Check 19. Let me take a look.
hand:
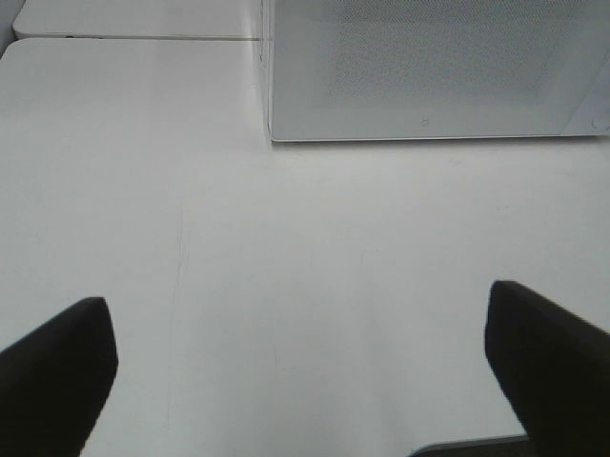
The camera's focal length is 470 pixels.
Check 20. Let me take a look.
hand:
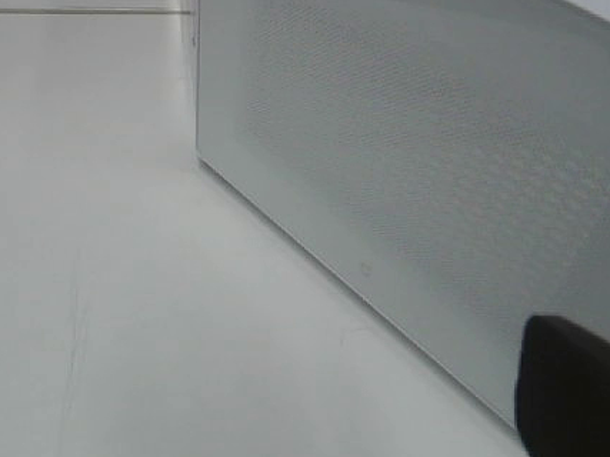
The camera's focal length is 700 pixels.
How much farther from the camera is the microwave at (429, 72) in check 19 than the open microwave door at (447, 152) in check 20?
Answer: 0.119 meters
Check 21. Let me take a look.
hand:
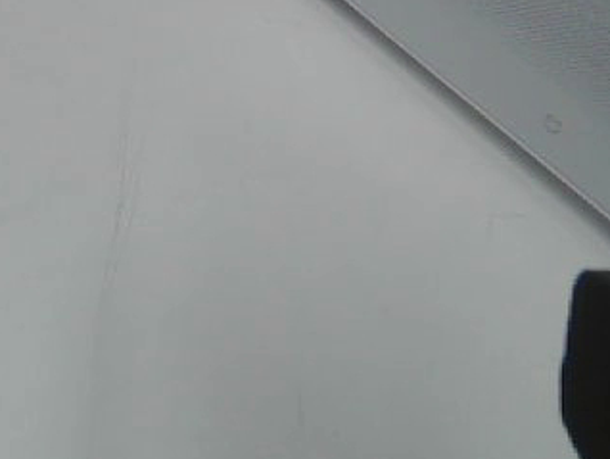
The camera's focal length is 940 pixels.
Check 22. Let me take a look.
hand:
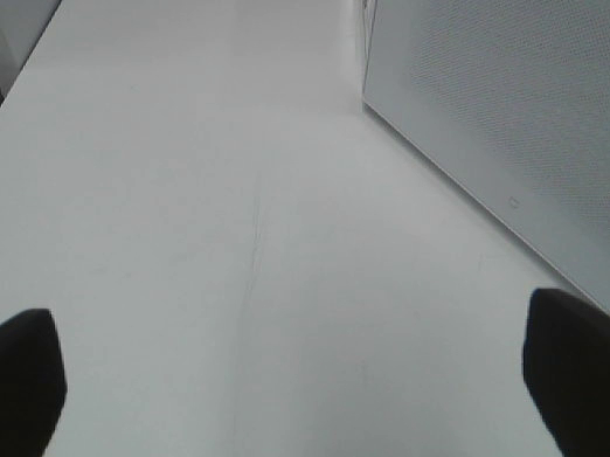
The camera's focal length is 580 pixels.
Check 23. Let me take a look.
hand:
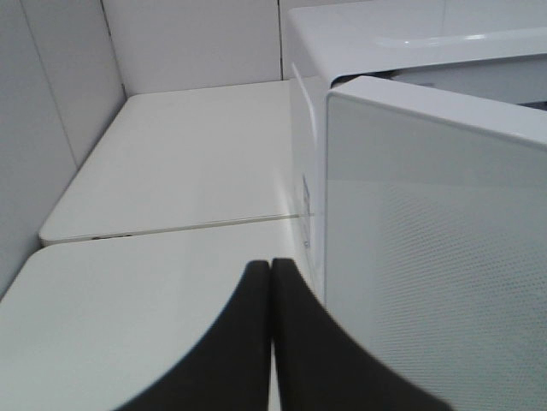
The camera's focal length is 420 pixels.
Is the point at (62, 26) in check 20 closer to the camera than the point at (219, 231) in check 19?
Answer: No
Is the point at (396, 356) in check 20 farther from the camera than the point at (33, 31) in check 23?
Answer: No
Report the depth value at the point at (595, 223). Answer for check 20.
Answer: 0.309 meters
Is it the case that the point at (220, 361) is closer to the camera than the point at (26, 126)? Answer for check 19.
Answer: Yes
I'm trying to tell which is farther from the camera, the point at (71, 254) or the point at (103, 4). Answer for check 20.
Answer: The point at (103, 4)
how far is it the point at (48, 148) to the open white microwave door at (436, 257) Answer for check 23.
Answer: 0.592 meters
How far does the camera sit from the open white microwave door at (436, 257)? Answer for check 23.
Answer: 0.229 meters
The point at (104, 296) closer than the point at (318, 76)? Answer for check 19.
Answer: Yes
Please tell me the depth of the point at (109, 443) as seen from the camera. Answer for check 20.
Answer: 0.389 meters
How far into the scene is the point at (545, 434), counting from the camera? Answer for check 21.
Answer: 0.406 meters
